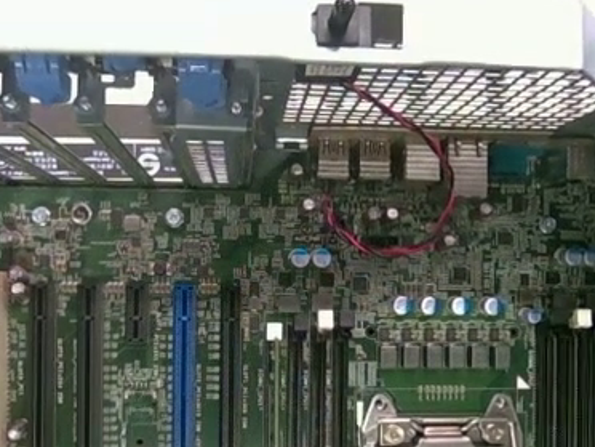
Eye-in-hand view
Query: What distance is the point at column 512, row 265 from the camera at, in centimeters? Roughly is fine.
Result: Approximately 29 cm.
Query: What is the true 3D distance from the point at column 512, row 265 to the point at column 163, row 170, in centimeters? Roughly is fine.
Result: Straight line: 16 cm.
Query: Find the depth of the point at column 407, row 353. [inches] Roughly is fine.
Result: That's 11 in.
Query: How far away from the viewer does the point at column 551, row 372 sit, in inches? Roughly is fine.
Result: Looks like 11 in.
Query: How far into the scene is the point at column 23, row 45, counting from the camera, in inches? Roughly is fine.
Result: The point at column 23, row 45 sits about 5 in away.
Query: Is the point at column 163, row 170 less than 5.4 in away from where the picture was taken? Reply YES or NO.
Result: NO
